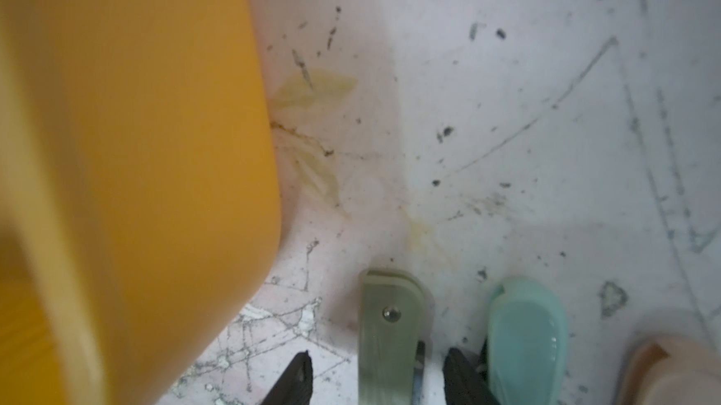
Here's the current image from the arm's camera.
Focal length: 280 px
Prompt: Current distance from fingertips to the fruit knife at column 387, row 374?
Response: It's 0.004 metres.

